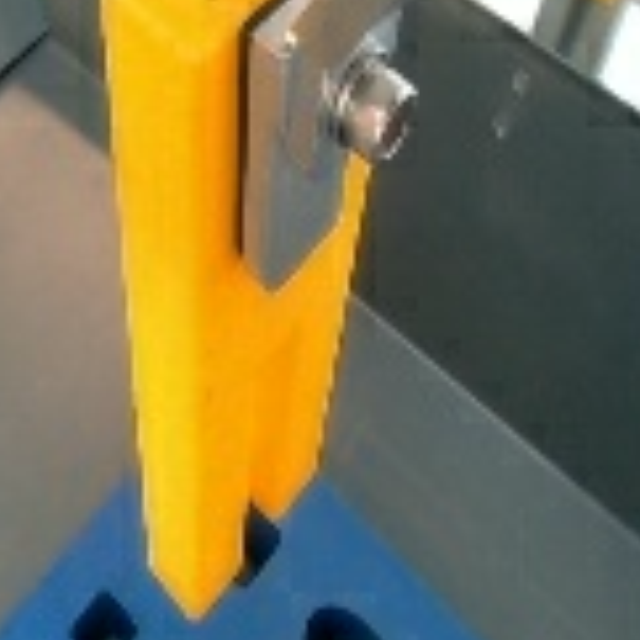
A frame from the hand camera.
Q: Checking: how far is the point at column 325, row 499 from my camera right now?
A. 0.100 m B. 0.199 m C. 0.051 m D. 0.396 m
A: D.
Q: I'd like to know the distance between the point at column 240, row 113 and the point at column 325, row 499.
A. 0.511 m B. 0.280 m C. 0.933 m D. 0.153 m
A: B.
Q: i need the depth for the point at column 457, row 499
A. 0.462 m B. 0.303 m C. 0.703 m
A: A.
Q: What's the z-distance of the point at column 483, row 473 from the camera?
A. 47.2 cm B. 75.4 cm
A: A.
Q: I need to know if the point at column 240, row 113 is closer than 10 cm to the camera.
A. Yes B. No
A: B.
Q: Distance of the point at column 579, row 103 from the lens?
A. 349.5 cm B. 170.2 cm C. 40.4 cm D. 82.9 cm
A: C.
